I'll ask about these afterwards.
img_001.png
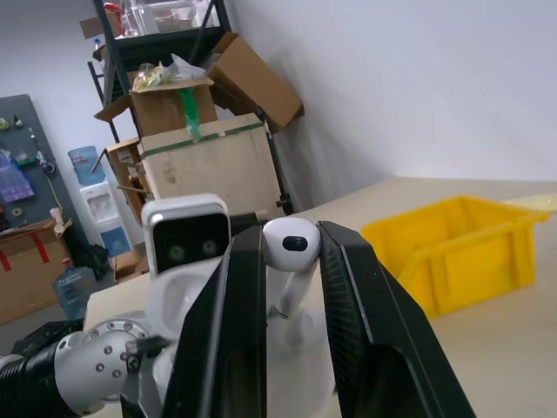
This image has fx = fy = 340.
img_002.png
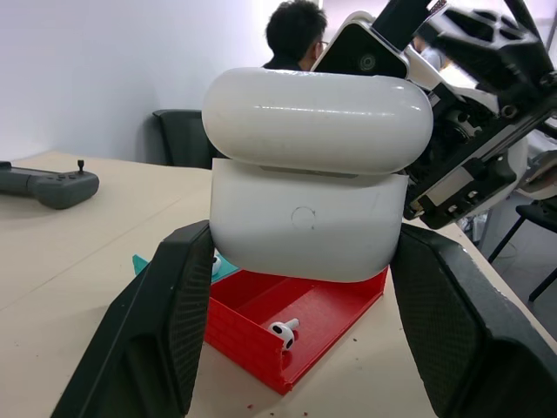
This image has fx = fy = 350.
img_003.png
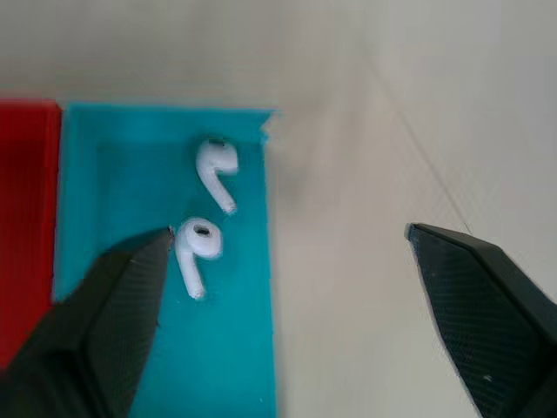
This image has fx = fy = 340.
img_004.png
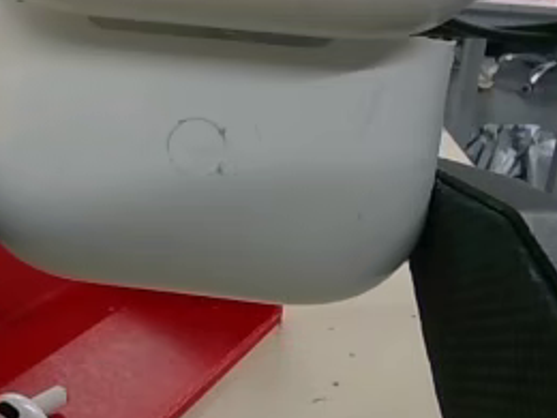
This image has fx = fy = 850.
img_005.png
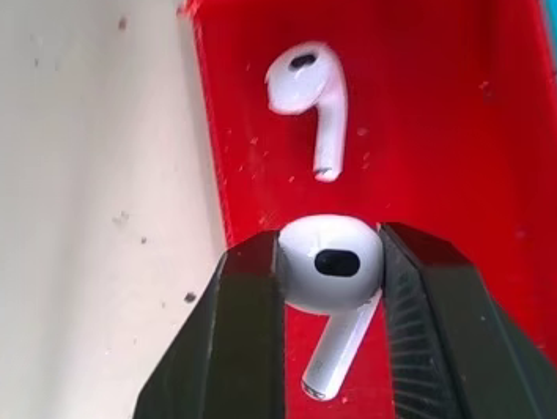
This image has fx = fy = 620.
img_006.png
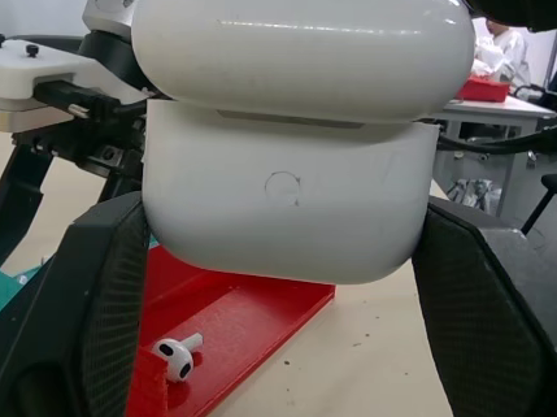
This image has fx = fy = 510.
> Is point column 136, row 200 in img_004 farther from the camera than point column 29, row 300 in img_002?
no
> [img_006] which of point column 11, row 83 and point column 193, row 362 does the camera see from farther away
point column 193, row 362
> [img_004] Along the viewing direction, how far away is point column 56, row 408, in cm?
about 24.6 centimetres
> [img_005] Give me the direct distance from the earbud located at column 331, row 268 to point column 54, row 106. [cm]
about 12.0 centimetres
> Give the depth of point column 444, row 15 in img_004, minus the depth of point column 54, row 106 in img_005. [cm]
-10.4 centimetres
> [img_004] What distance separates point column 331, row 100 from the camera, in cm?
about 8.6 centimetres
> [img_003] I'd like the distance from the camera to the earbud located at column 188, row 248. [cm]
about 15.3 centimetres
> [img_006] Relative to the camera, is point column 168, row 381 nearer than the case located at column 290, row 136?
no
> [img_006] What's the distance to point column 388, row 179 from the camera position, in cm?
about 8.6 centimetres
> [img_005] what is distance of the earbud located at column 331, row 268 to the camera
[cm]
about 10.0 centimetres
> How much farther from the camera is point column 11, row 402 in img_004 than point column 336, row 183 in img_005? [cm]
4.9 centimetres
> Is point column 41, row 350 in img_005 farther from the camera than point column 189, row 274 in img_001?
yes
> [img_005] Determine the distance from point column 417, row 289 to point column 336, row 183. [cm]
about 9.8 centimetres
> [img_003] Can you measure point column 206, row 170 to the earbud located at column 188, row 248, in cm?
about 4.0 centimetres
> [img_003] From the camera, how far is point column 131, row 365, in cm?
about 7.0 centimetres
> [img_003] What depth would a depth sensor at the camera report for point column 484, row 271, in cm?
about 6.8 centimetres
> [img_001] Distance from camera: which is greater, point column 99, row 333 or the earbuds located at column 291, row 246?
point column 99, row 333
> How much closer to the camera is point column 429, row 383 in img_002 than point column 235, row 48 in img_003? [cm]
12.6 centimetres
